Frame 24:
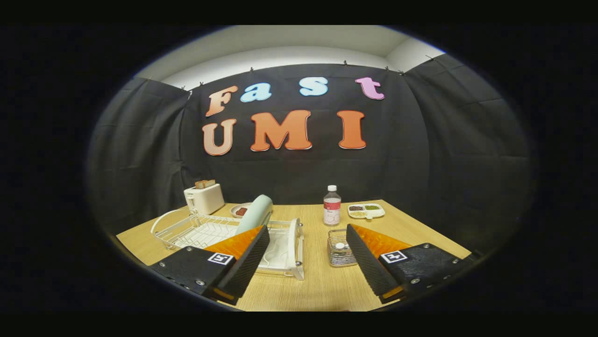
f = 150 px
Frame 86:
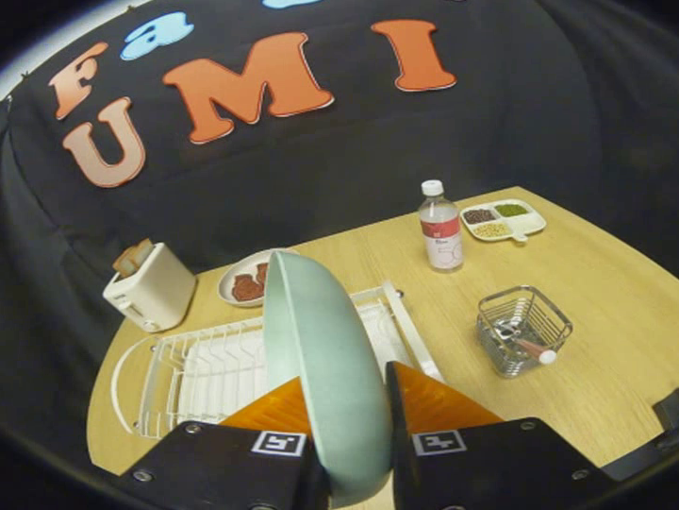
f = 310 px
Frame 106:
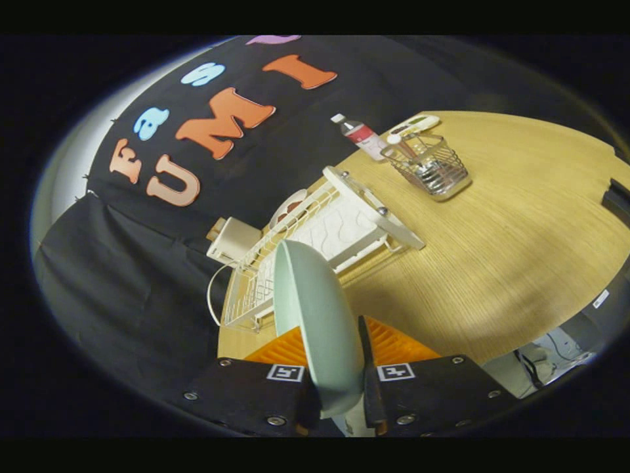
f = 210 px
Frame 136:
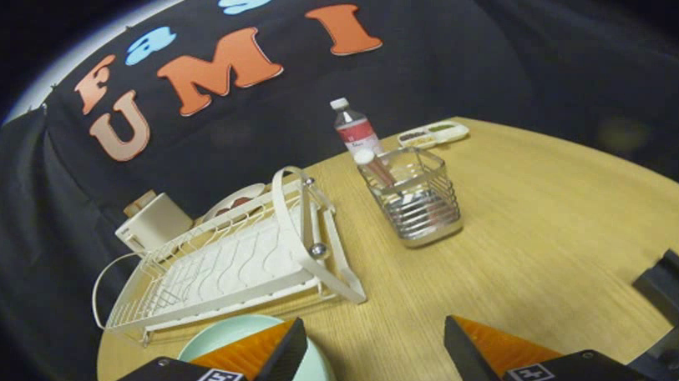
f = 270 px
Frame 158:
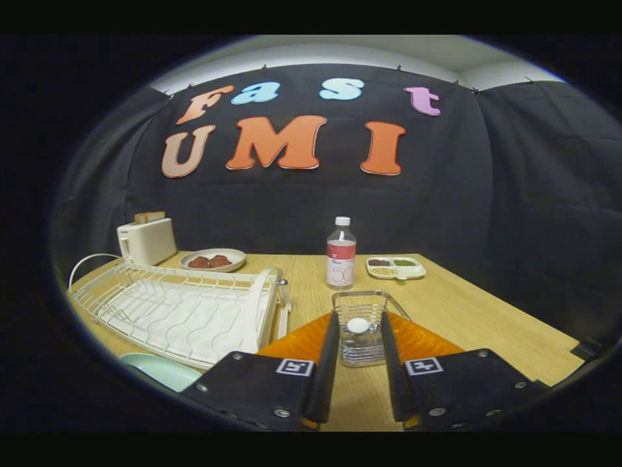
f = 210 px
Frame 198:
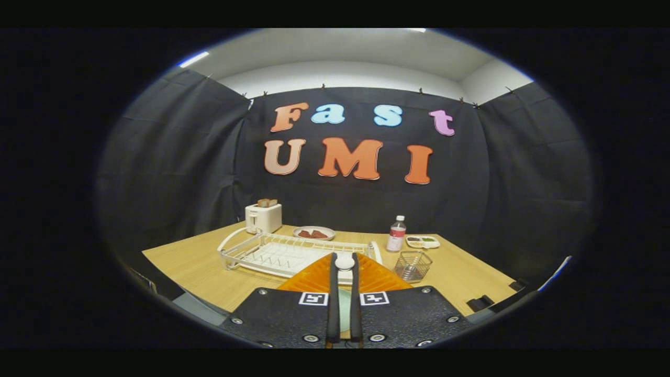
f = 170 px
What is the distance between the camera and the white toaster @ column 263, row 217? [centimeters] It's roughly 67.5 cm from the lens.
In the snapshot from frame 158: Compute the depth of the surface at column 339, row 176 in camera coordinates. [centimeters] About 67.9 cm.
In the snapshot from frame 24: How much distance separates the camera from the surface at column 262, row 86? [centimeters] Approximately 74.3 cm.
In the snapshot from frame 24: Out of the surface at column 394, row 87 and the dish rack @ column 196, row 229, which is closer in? That would be the dish rack @ column 196, row 229.
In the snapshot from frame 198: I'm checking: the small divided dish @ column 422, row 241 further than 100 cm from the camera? no
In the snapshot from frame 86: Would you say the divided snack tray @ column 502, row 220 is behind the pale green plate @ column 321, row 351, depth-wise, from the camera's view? yes
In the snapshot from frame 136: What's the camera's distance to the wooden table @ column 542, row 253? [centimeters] Depth: 19.2 cm.
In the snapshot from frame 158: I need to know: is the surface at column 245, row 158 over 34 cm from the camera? yes
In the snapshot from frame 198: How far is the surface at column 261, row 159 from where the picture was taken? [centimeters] Around 97.3 cm.
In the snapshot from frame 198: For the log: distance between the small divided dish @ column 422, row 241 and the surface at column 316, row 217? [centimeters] Around 56.7 cm, point to point.
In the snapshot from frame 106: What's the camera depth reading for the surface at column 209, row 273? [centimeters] I'd estimate 105.7 cm.
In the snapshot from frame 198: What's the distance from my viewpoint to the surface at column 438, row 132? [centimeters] It's roughly 83.8 cm from the lens.
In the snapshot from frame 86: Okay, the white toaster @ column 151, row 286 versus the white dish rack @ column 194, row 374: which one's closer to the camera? The white dish rack is in front.
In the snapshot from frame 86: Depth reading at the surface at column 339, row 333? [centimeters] Depth: 10.1 cm.
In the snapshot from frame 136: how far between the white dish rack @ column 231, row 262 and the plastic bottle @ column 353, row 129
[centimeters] Somewhere around 32.6 cm.
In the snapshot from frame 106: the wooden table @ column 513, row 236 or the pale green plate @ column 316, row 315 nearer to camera That would be the pale green plate.
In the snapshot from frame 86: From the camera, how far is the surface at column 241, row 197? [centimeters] 69.1 cm.
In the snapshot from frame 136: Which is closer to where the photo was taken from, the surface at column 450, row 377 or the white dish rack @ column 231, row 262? The surface at column 450, row 377 is closer to the camera.
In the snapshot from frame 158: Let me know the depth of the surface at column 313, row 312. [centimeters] Close to 34.6 cm.
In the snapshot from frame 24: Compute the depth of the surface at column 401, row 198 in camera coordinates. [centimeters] About 74.8 cm from the camera.
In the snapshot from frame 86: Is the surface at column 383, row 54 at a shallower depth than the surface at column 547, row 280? no
